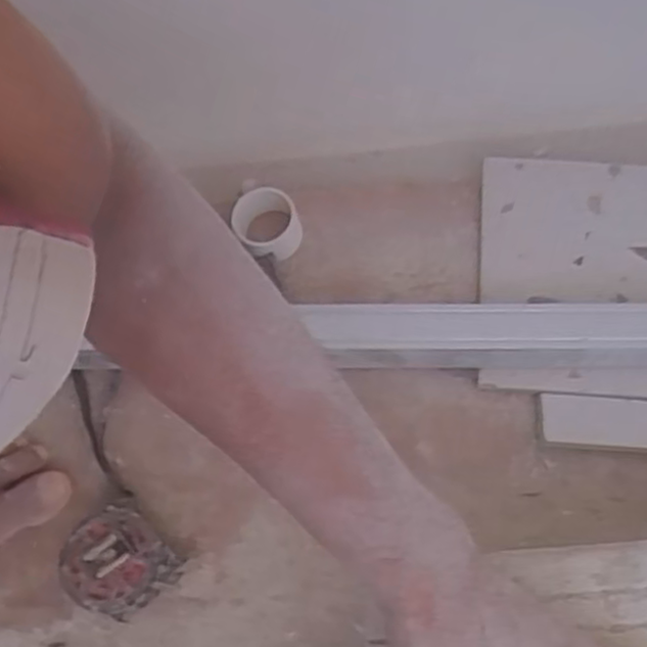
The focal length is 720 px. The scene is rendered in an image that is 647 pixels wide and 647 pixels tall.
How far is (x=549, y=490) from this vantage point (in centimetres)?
48.9

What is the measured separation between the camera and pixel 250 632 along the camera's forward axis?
46.4cm

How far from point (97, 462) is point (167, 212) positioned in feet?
0.904

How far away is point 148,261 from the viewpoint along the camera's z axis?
0.306m

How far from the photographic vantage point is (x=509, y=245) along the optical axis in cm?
55.6

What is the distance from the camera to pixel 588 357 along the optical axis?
19.46 inches

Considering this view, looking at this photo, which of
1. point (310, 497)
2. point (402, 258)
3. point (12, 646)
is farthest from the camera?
point (402, 258)

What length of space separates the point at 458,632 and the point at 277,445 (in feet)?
0.356

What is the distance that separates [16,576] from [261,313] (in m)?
0.305

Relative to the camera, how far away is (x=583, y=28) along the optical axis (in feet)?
1.530

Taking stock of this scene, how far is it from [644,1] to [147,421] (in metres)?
0.432

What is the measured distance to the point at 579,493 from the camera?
487mm

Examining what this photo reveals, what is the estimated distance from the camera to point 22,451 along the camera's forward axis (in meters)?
0.515

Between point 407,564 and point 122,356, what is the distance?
15.1 cm

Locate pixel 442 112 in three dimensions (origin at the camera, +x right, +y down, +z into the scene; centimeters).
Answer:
(9.5, -16.6, 57.9)

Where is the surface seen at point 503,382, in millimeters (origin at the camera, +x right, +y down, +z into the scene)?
(132, 43, 517)

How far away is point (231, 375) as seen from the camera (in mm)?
306

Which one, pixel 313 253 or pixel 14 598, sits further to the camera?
pixel 313 253

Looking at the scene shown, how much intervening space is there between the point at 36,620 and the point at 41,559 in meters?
0.040

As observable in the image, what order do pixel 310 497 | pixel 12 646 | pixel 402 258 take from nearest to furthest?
1. pixel 310 497
2. pixel 12 646
3. pixel 402 258

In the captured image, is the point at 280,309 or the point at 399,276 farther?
the point at 399,276

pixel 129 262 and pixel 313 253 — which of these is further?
pixel 313 253

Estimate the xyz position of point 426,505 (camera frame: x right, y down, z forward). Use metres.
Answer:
(0.046, 0.080, 0.312)
